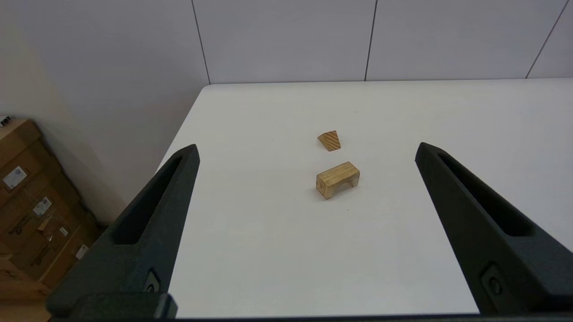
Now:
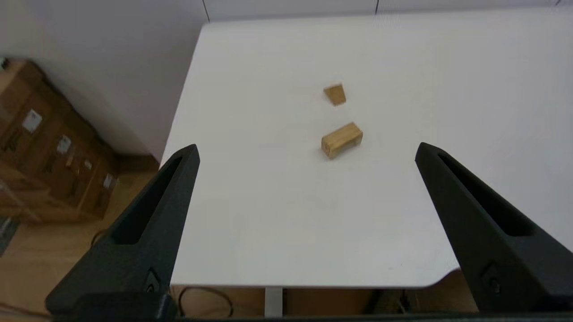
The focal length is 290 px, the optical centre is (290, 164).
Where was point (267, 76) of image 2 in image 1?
[261, 125]
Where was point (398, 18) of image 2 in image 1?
[385, 84]
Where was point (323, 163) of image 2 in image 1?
[318, 203]
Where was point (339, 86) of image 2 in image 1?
[333, 132]
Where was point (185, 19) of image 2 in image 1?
[187, 82]
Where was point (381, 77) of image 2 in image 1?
[374, 128]
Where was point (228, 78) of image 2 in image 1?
[222, 126]
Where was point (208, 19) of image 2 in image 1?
[209, 83]
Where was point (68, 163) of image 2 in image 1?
[41, 227]
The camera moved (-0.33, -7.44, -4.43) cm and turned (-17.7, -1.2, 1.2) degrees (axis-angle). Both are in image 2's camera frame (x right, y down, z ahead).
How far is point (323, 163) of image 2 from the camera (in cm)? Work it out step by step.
Same point in image 1: (318, 203)
Lens distortion: small
With the camera's turn undone = (318, 203) rotated by (17.7, 1.2, -1.2) degrees = (324, 112)
Shift in y = 112 − 163 = -51 px
Pixels from centre = 112 − 164 = -52 px
Depth = (focal length × move down − pixels from centre × move ahead) / shift = (290 × (-7.44) − (-52) × (-4.43)) / (-51) = (-2157.6 − 230.36) / (-51) = -2387.96 / (-51) = 46.8 cm
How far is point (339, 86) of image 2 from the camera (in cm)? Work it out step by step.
Same point in image 1: (333, 132)
Lens distortion: small
With the camera's turn undone = (333, 132) rotated by (17.7, 1.2, -1.2) degrees = (342, 34)
Shift in y = 34 − 86 = -52 px
Pixels from centre = 34 − 164 = -130 px
Depth = (focal length × move down − pixels from centre × move ahead) / shift = (290 × (-7.44) − (-130) × (-4.43)) / (-52) = (-2157.6 − 575.9) / (-52) = -2733.5 / (-52) = 52.6 cm
